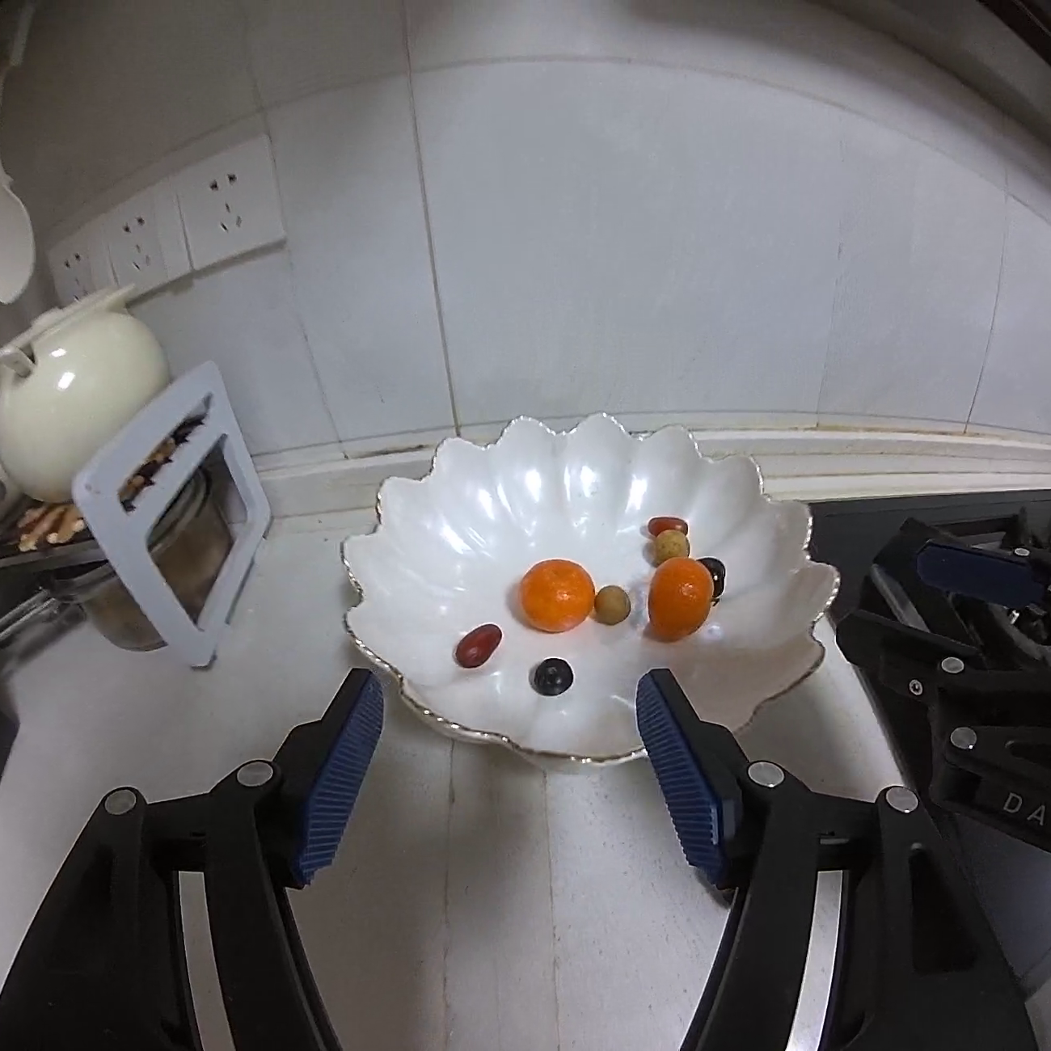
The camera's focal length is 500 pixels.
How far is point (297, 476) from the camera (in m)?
0.415
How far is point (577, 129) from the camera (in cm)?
25.0
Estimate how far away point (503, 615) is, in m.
0.314
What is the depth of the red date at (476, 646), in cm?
29.1
